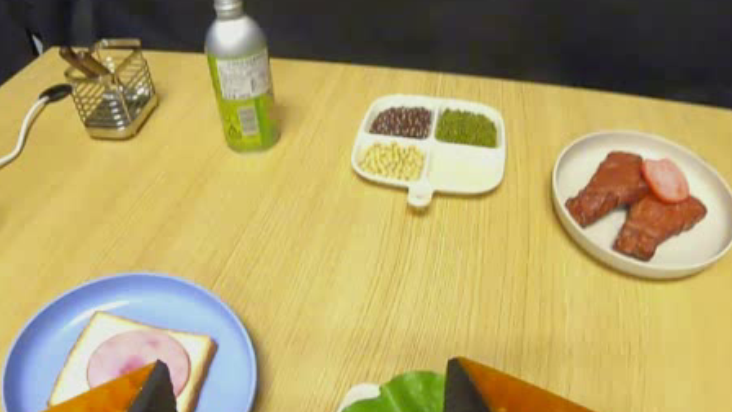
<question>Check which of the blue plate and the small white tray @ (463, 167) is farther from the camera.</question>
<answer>small white tray</answer>
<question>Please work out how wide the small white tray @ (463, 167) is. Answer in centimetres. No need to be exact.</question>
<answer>16</answer>
